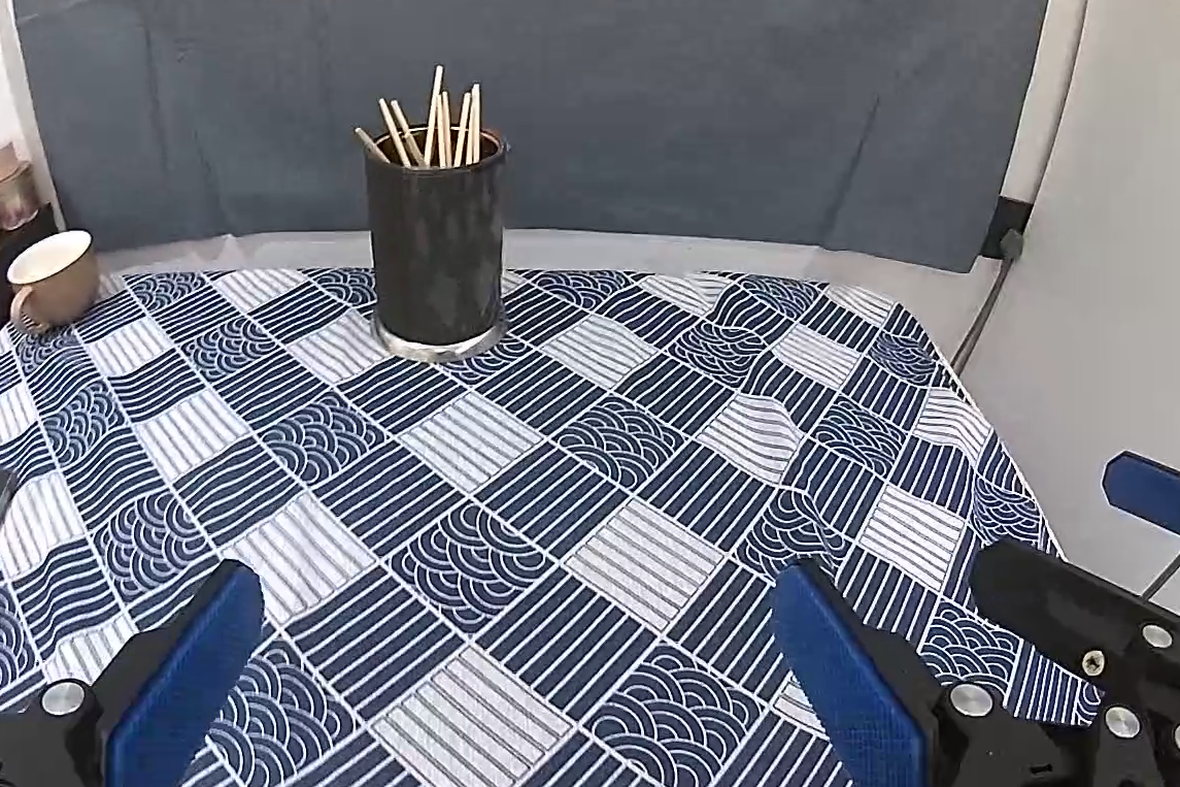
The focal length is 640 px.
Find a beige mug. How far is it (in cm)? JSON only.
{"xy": [53, 277], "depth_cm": 48.3}
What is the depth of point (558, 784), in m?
0.27
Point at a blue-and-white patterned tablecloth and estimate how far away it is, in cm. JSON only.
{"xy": [516, 498], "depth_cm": 40.5}
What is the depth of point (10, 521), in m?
0.35
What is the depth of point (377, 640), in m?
0.32
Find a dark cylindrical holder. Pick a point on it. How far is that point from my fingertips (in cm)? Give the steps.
Where the fingertips would meet: pixel (512, 552), depth ≈ 13.1 cm
Dark cylindrical holder: pixel (435, 253), depth ≈ 45.1 cm
Forward = object depth - fingertip depth = 45.1 - 13.1 = 32.0 cm
Right of the fingertips ≈ -5.6 cm
Down from the fingertips ≈ -13.1 cm
Straight-line distance = √(forward² + right² + down²) = √(32.0² + (-5.6)² + (-13.1)²) = 35.0 cm
